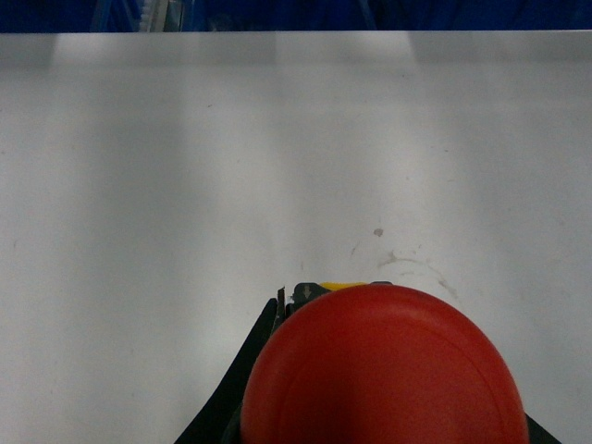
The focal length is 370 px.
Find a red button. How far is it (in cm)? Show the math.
Pixel: (379, 371)
Edges: (254, 363), (505, 363)
Span in the image = 505 - 254 = 251 px
Physical span ~ 4.3 cm
Depth = focal length * physical span / span in the image = 370 * 4.3 / 251 = 6.3 cm
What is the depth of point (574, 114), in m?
0.274
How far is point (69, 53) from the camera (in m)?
0.259
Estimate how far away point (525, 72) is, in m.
0.286
